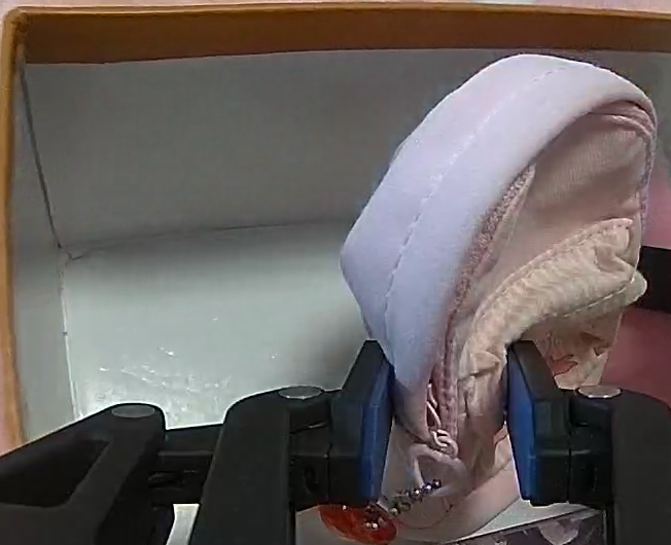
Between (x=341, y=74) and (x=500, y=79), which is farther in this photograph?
(x=341, y=74)

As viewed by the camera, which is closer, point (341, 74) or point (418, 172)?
point (418, 172)

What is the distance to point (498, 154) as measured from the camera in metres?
0.124

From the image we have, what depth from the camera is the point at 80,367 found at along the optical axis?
0.760ft

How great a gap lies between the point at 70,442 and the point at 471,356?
2.97 inches

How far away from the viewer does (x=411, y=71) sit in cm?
19.0

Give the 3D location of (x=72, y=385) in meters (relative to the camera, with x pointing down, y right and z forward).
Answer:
(0.036, -0.082, 0.229)

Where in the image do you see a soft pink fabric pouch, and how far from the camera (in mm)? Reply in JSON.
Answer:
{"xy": [506, 212], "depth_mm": 128}

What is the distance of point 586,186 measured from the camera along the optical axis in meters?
0.145

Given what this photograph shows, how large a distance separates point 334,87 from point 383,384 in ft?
0.293

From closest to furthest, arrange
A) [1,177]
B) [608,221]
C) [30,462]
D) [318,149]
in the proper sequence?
[30,462], [1,177], [608,221], [318,149]

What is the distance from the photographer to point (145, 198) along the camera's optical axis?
0.225 metres

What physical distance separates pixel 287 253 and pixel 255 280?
15mm

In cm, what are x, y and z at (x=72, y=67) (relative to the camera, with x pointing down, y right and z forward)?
(-4.3, -5.9, 15.9)

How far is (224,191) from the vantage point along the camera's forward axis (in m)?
0.231

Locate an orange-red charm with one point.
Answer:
[367, 522]

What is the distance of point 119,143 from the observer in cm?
19.2

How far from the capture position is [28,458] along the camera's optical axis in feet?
0.293

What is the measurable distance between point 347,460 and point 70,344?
0.153 m
